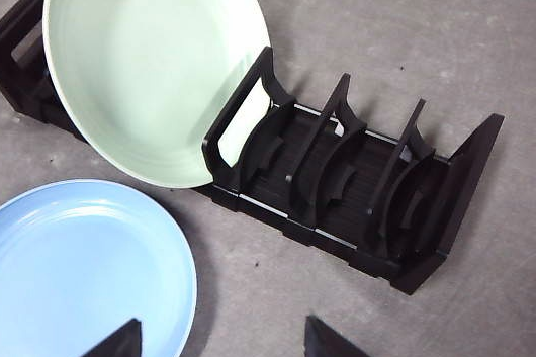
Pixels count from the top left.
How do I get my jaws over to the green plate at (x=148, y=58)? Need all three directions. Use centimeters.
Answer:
5.7 left, 6.3 up, 27.7 forward
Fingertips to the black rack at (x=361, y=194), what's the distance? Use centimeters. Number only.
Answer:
28.4
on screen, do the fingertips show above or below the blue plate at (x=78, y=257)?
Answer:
Below
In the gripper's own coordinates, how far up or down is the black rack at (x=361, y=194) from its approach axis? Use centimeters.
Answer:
4.2 down
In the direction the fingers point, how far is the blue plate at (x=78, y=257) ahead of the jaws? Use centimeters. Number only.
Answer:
23.5
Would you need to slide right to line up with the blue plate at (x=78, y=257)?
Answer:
No
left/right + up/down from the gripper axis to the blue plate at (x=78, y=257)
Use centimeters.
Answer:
11.7 left, 9.0 down
